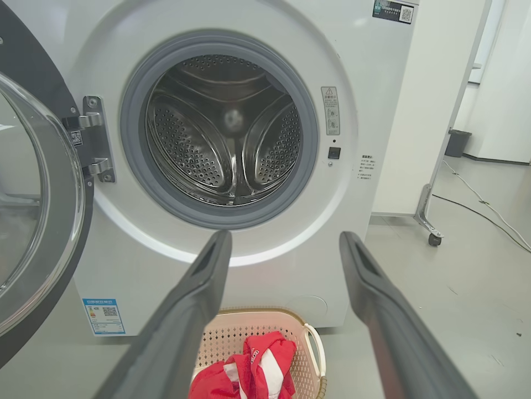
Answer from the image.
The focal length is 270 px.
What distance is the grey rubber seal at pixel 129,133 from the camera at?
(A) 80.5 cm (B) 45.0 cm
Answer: (B) 45.0 cm
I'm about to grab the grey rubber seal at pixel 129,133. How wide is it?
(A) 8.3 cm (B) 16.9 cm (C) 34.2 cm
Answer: (C) 34.2 cm
